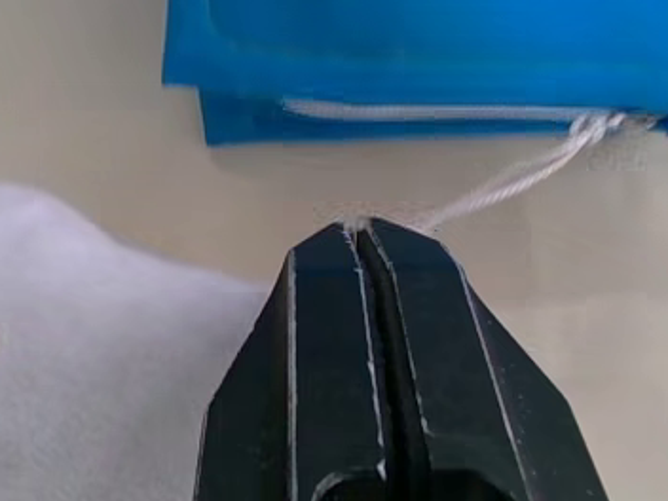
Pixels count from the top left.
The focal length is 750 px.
Find the depth of the spot at [302, 327].
A. 3.8 cm
B. 7.0 cm
B
distance from camera to the spot at [482, 124]?
A. 12.0 cm
B. 20.9 cm
C. 36.4 cm
A
distance the spot at [262, 143] and the spot at [482, 124]
A. 5.4 cm
B. 3.5 cm
B
farther from camera: the spot at [568, 105] or the spot at [484, 382]?
A. the spot at [484, 382]
B. the spot at [568, 105]
B
I need to know if the spot at [21, 262] is closer than 20 cm to the camera.
A. No
B. Yes
B
How far does the camera sit from the spot at [74, 226]?
A. 20.7 cm
B. 11.1 cm
B
Where along the depth axis is the spot at [262, 143], counting from the camera?
A. 52.4 cm
B. 25.1 cm
C. 12.0 cm
D. 109.8 cm
C
